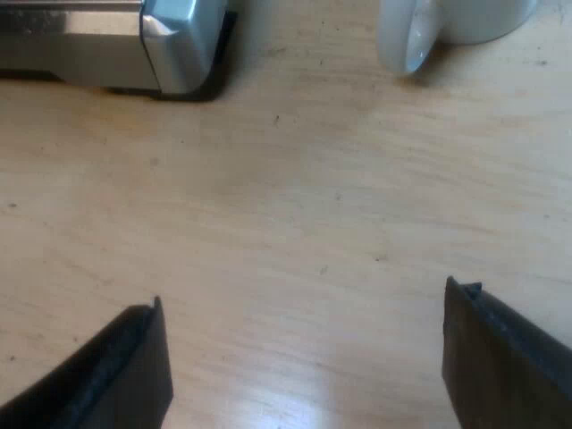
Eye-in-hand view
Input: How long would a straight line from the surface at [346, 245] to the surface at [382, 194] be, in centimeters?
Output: 3.3cm.
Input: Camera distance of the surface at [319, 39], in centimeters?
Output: 32.1cm.
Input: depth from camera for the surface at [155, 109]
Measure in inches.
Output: 12.9in.
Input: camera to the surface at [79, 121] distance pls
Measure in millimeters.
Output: 334mm.
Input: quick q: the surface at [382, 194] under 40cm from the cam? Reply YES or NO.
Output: YES.
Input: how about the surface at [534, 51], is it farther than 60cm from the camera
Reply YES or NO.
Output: NO.
